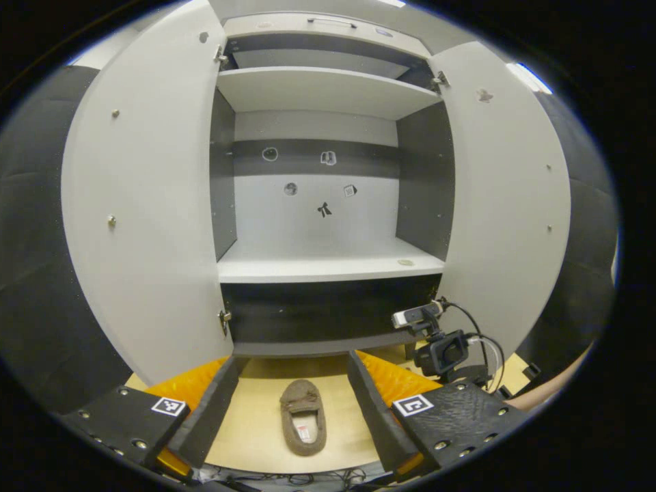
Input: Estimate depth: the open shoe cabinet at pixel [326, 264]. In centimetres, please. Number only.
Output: 44.5
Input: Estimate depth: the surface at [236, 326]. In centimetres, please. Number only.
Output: 47.6
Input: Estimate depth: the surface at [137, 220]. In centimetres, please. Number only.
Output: 13.5
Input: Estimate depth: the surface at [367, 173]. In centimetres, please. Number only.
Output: 62.3
